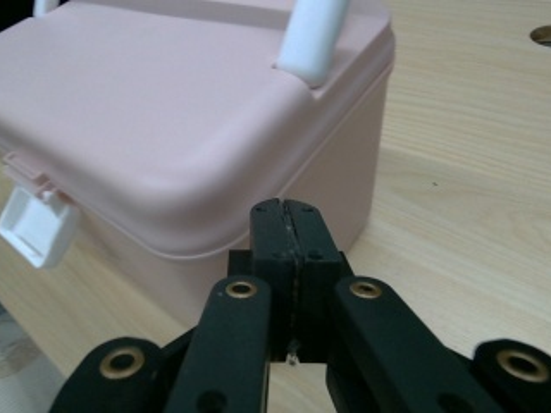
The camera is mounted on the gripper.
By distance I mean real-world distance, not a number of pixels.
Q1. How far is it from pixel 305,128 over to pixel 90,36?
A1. 124 millimetres.

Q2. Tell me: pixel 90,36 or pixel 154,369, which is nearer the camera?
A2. Pixel 154,369.

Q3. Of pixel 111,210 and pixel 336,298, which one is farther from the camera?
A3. Pixel 111,210.

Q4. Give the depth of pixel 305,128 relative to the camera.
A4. 139 millimetres.

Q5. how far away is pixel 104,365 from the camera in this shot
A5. 54 millimetres.

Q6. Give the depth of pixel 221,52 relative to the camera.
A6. 142 millimetres.

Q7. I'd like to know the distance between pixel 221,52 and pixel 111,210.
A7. 73 millimetres.

